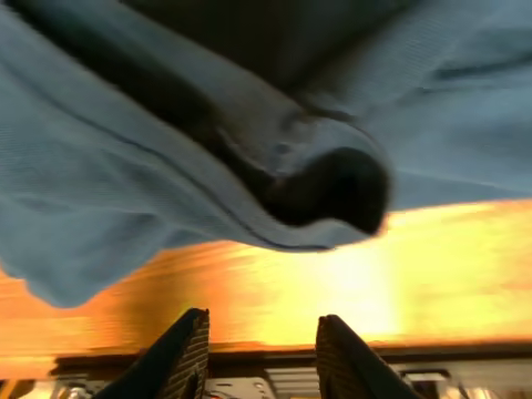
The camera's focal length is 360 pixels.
Q1. Advance the TCP 2.2 cm along its approach direction: would it remain short of the cloth at (116, 143)? Yes or no?
A1. yes

Q2. For a straight-on approach to the cloth at (116, 143), what lateral and vertical repositioning does the gripper need first (centimetres)?
A2. 5.2 cm to the left / 3.4 cm up

